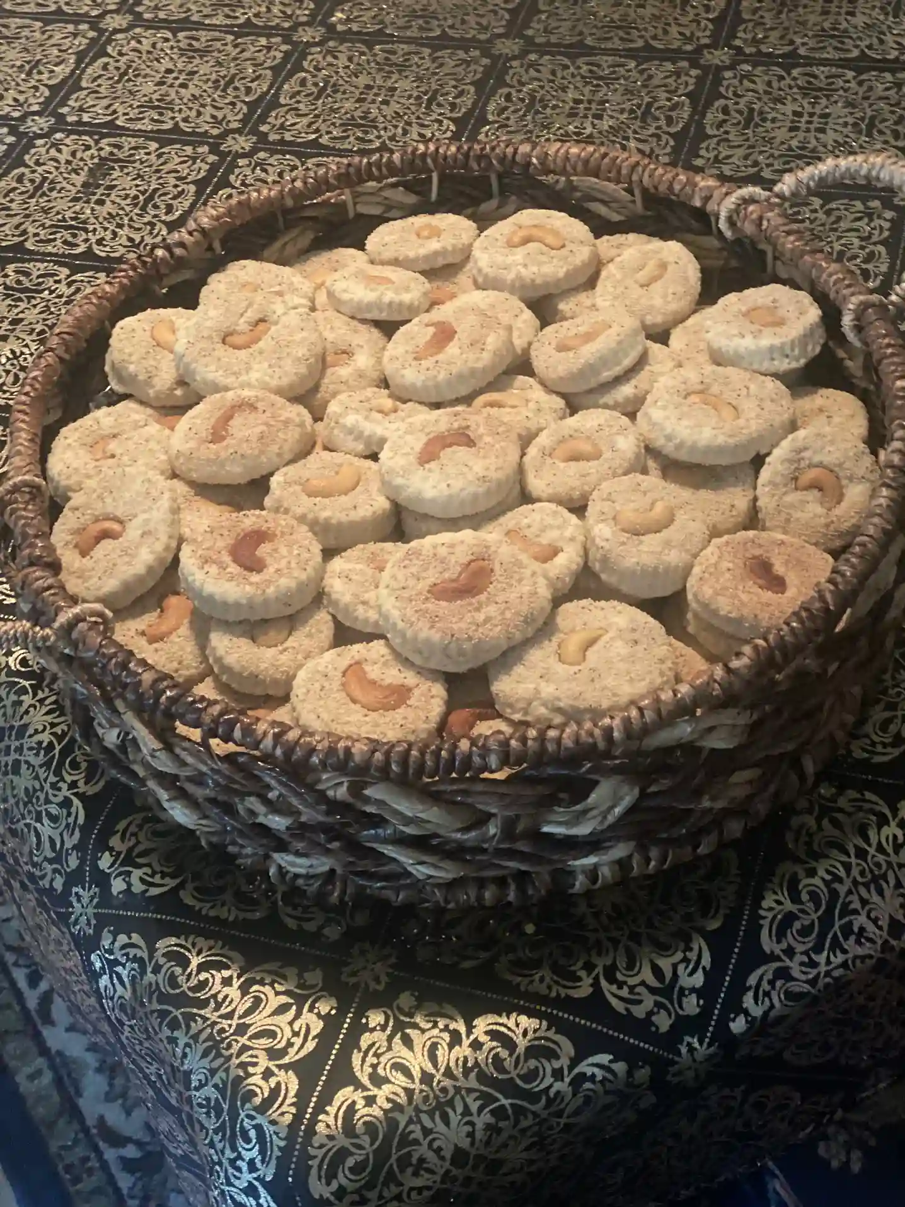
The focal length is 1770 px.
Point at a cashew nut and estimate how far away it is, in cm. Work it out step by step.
Pixel: (373, 691)
Opposite edges: (343, 679), (407, 703)
Apparent span = √((407 - 343)² + (703 - 679)²) = 68 px
True span ≈ 2.2 cm
Distance from the camera = focal length × true span / apparent span = 1770 × 2.2 / 68 = 57.3 cm
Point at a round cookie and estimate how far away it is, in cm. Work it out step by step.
Pixel: (584, 665)
Opposite edges: (493, 692), (668, 638)
Apparent span = √((668 - 493)² + (692 - 638)²) = 183 px
True span ≈ 5.9 cm
Distance from the camera = focal length × true span / apparent span = 1770 × 5.9 / 183 = 57.1 cm
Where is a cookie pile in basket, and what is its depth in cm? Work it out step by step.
Pixel: (457, 481)
Opposite edges: (59, 517), (868, 450)
Apparent span = √((868 - 59)² + (517 - 450)²) = 812 px
True span ≈ 28.9 cm
Distance from the camera = focal length × true span / apparent span = 1770 × 28.9 / 812 = 63.0 cm
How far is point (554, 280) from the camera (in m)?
0.69
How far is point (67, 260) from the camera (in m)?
0.89
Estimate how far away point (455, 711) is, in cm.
58.1
